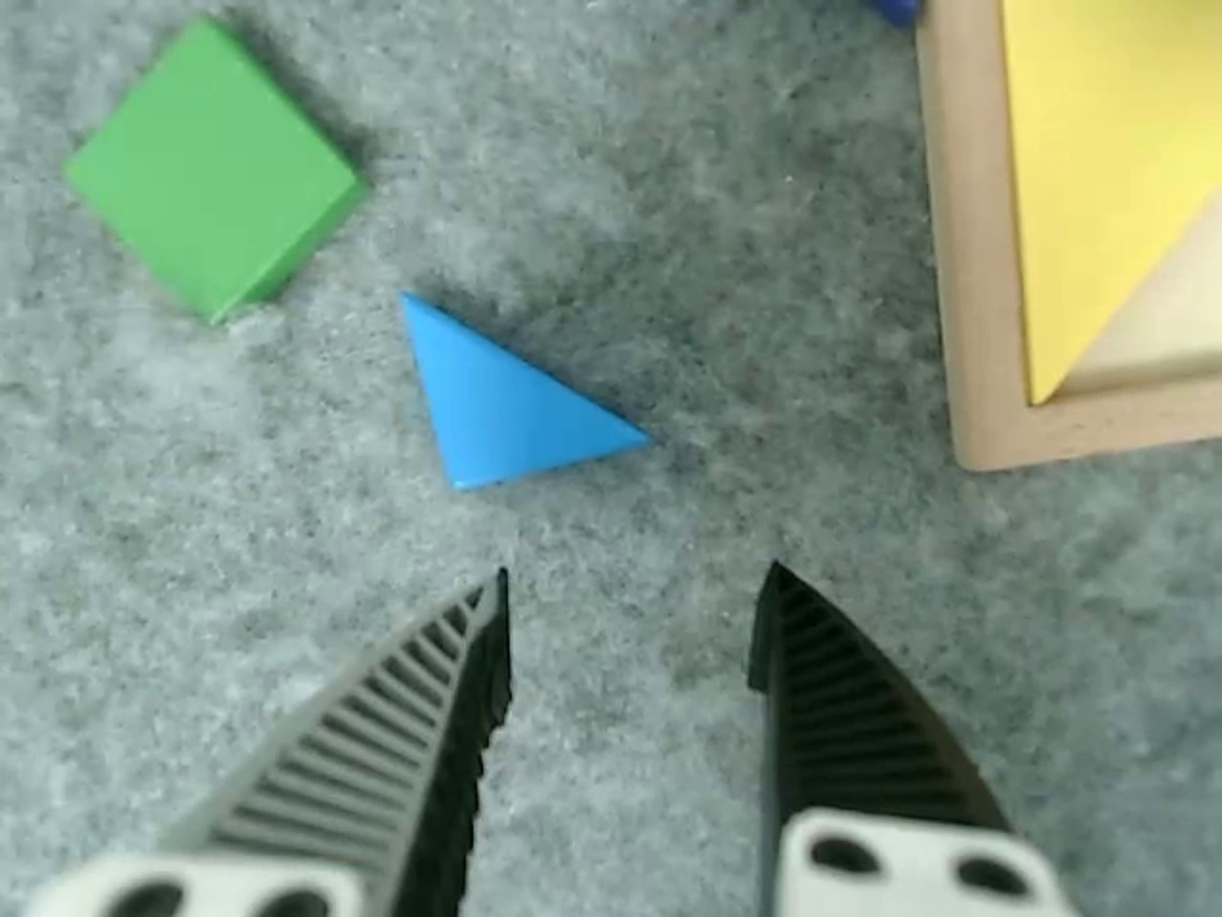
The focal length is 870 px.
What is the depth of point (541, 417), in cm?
14.2
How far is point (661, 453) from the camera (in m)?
0.149
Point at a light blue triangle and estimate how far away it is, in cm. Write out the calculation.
Location: (505, 409)
Edge pixels: (455, 485), (526, 363)
Apparent size = √((526 − 455)² + (485 − 363)²) = 141 px
Physical size ≈ 2.4 cm
Distance from the camera = focal length × physical size / apparent size = 870 × 2.4 / 141 = 14.8 cm
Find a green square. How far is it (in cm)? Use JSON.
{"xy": [212, 163], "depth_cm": 13.5}
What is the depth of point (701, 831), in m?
0.161
